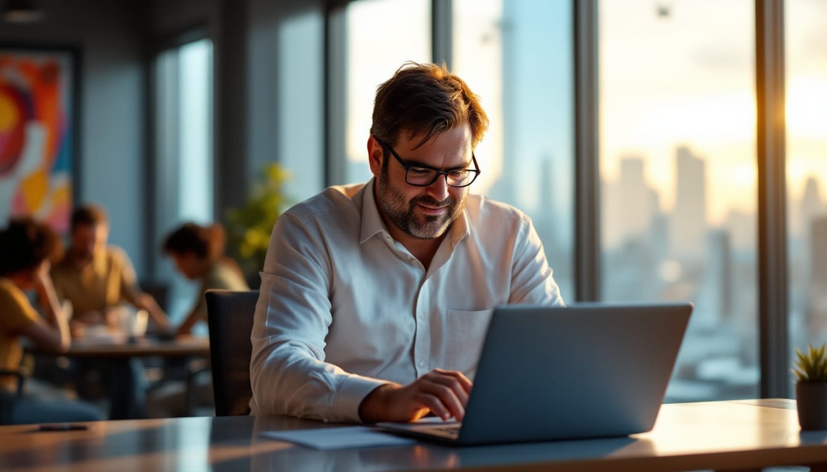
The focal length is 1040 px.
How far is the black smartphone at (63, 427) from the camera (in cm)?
164.1
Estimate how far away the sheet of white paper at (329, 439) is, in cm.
149.5
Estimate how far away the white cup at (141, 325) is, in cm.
497.7
